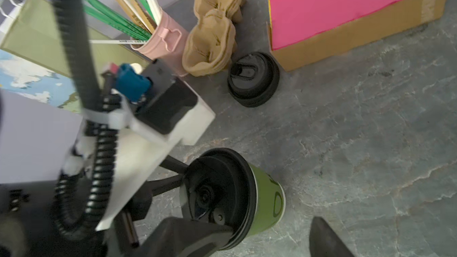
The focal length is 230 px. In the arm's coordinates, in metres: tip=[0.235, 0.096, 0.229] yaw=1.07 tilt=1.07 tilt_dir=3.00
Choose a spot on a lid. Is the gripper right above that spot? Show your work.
Lid: at (253, 78)
Spot straight below the gripper: (345, 229)
Gap right in the picture ≈ -0.090 m
Gap up in the picture ≈ 0.200 m
Picture right, in the arm's axes = (cos(yaw), sin(yaw)) = (cos(1.07), sin(1.07)) = (0.480, 0.877)
Picture up, in the arm's axes = (-sin(yaw), cos(yaw)) = (-0.877, 0.480)
Move = gap right × picture right + gap up × picture up = -0.090 × (0.480, 0.877) + 0.200 × (-0.877, 0.480) = (-0.219, 0.017) m
Target = tip + move = (0.235, 0.096) + (-0.219, 0.017) = (0.016, 0.113) m
Distance to move = √((-0.219)² + 0.017²) = 0.220 m
Lined up (within 0.02 m)? 0.220 ≥ 0.02, so no
